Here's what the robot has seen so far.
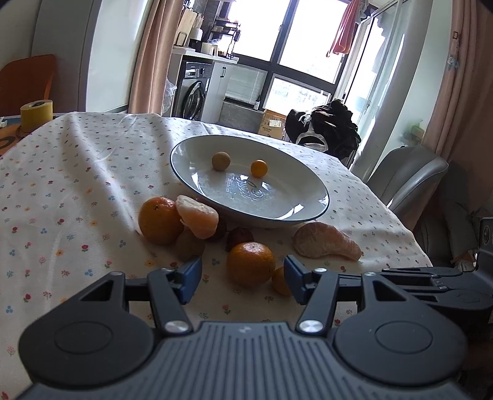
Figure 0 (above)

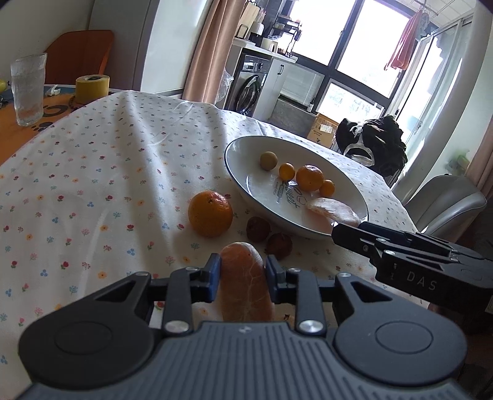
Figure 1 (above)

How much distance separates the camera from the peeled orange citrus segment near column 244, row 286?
approx. 12.2 centimetres
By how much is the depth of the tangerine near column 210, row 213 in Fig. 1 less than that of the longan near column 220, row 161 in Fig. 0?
11.7 centimetres
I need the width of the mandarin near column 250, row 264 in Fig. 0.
approx. 3.9 centimetres
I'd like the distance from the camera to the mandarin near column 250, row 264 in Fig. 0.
approx. 17.1 centimetres
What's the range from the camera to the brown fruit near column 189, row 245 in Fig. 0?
approx. 18.5 centimetres
